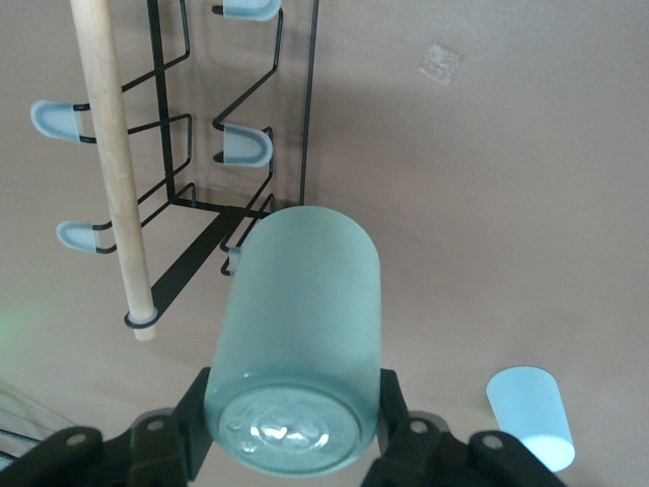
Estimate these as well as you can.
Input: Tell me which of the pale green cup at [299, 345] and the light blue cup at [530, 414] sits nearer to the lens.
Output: the pale green cup
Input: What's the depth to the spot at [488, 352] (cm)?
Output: 43 centimeters
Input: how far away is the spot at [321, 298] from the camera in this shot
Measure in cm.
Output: 13 centimeters
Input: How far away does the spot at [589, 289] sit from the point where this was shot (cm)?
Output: 38 centimeters
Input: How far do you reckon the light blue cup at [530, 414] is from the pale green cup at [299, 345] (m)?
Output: 0.38 meters
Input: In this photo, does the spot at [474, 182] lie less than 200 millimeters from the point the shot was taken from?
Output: nope
